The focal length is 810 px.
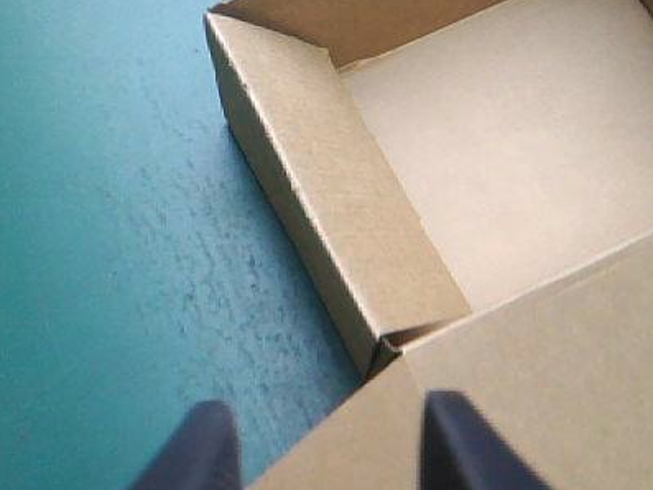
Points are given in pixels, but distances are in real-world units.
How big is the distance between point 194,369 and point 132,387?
32mm

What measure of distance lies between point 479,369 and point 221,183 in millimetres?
224

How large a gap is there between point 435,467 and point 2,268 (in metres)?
0.367

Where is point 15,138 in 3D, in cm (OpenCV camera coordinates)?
(-17.0, -5.8, 44.5)

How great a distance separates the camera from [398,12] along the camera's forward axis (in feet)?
1.442

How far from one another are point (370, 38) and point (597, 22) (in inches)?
5.54

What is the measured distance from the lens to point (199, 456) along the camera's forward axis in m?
0.096

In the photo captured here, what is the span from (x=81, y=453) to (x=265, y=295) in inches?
4.68

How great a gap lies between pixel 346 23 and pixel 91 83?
149 millimetres

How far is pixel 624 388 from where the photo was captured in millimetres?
262

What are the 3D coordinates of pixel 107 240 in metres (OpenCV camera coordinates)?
(-0.116, -0.002, 0.432)

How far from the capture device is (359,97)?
459 mm

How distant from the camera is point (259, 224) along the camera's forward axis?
0.440 metres

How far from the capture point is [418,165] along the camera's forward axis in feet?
1.477

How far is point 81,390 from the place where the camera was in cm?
40.6

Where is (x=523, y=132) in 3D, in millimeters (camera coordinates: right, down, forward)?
(111, -64, 460)

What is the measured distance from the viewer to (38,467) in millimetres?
393

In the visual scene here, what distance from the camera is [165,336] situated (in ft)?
1.372
